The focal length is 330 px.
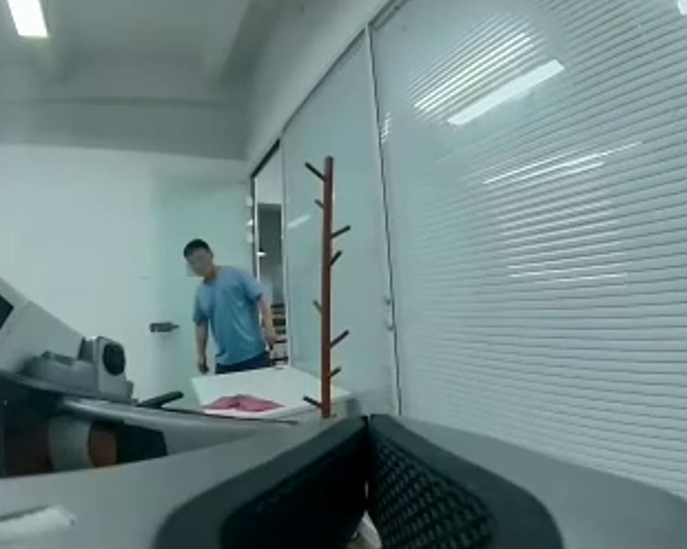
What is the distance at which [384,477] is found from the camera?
0.091m

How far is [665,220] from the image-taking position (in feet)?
1.835

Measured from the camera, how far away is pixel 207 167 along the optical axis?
11.322 ft

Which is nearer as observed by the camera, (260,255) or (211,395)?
(211,395)

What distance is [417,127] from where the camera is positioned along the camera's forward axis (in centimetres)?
130.0

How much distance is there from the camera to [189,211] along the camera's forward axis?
332.6cm

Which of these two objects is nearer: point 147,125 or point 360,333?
point 360,333

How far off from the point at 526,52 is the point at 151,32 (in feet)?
11.968

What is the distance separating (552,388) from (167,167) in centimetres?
374.3

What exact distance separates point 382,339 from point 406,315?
0.721ft

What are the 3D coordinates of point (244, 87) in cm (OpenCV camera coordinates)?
(-124.6, -227.5, 371.5)

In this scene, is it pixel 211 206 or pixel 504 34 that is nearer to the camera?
pixel 504 34

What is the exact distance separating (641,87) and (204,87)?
414.3cm

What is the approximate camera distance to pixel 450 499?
2.59 inches

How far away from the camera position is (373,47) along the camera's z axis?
5.134 feet

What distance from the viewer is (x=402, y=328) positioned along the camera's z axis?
1412 mm

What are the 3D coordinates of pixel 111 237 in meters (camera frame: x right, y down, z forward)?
(-2.264, -0.332, 2.952)

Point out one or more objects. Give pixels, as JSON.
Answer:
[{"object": "coat stand", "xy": [326, 277]}]
